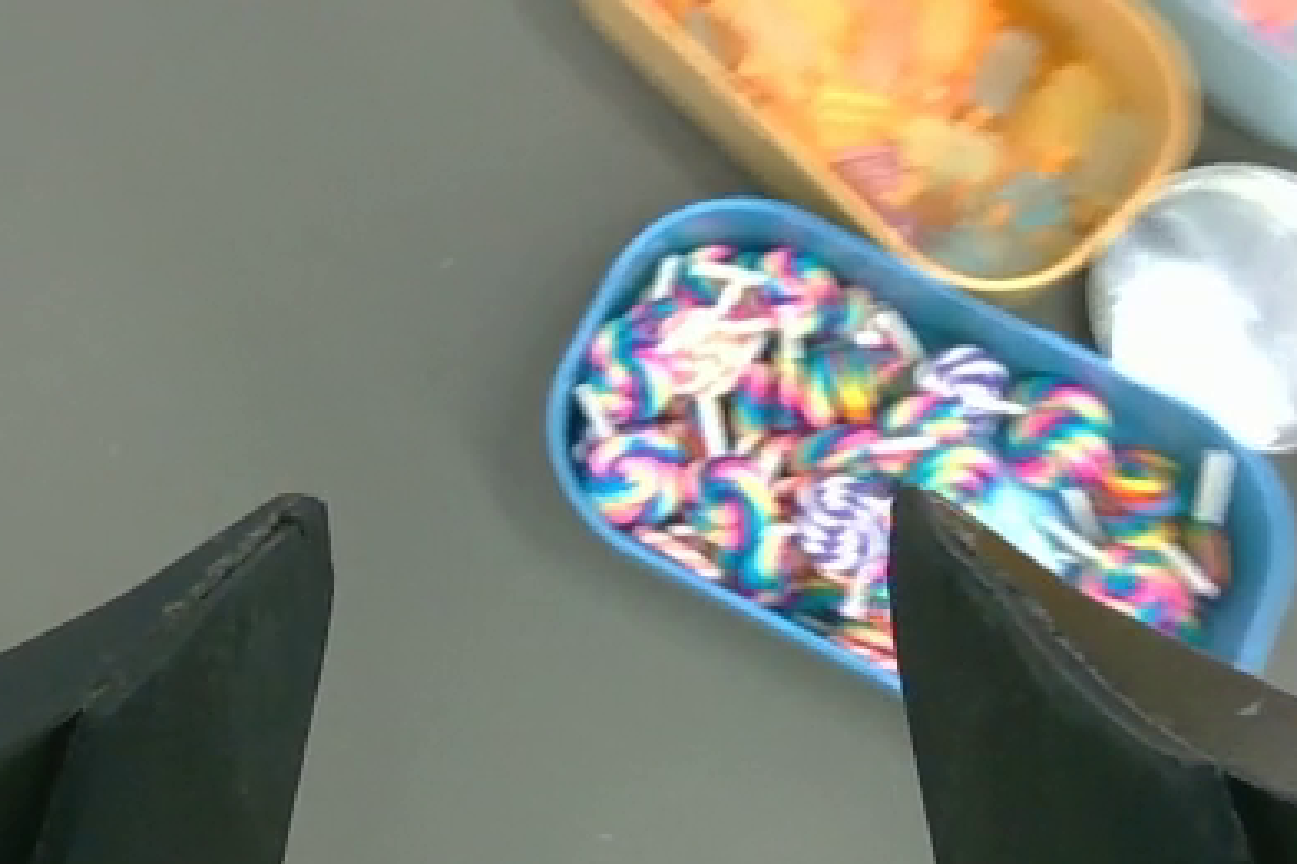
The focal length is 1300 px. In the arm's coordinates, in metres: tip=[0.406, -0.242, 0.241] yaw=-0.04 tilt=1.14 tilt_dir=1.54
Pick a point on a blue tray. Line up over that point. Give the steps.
Blue tray: pixel (1245, 620)
Spot straight below the gripper: (628, 639)
Error right in the picture ≈ 0.160 m
Error up in the picture ≈ 0.003 m
Picture right, in the arm's axes = (cos(yaw), sin(yaw)) = (cos(-0.04), sin(-0.04)) = (0.999, -0.040)
Picture up, in the arm's axes = (-sin(yaw), cos(yaw)) = (0.040, 0.999)
Move = error right * picture right + error up * picture up = 0.160 * (0.999, -0.040) + 0.003 * (0.040, 0.999) = (0.160, -0.003) m
Goal = tip + move = (0.406, -0.242) + (0.160, -0.003) = (0.566, -0.245) m
Length of the move = sqrt(0.160^2 + (-0.003)^2) = 0.160 m
Lined up already (within 0.02 m)? 0.160 >= 0.02, so no
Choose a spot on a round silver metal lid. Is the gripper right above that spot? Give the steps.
Round silver metal lid: pixel (1245, 299)
Spot straight below the gripper: (628, 639)
Error right in the picture ≈ 0.184 m
Error up in the picture ≈ 0.099 m
Picture right, in the arm's axes = (cos(yaw), sin(yaw)) = (cos(-0.04), sin(-0.04)) = (0.999, -0.040)
Picture up, in the arm's axes = (-sin(yaw), cos(yaw)) = (0.040, 0.999)
Move = error right * picture right + error up * picture up = 0.184 * (0.999, -0.040) + 0.099 * (0.040, 0.999) = (0.188, 0.092) m
Goal = tip + move = (0.406, -0.242) + (0.188, 0.092) = (0.594, -0.150) m
Length of the move = sqrt(0.188^2 + 0.092^2) = 0.209 m
Lined up (within 0.02 m)? 0.209 >= 0.02, so no
